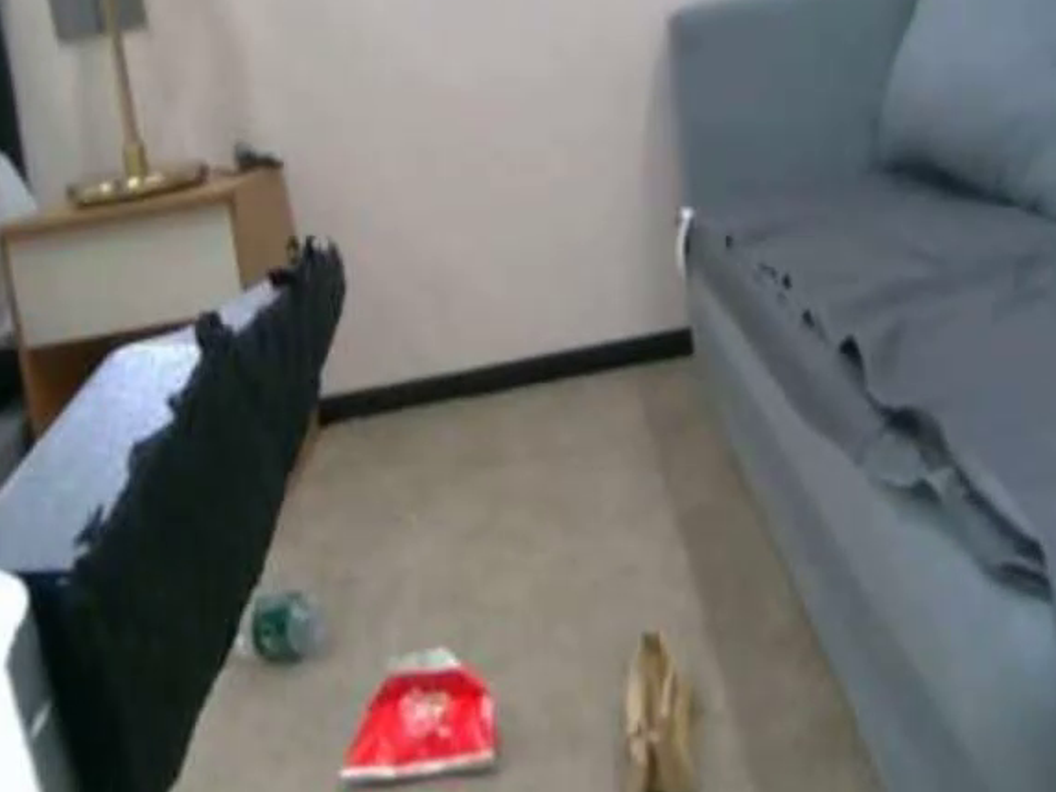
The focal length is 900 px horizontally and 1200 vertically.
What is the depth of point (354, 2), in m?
1.848
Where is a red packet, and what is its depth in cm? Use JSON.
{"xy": [432, 710], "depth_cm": 98.6}
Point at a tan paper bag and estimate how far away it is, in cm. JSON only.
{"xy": [658, 697], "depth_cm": 95.8}
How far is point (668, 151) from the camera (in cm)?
195.1
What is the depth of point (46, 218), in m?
1.510
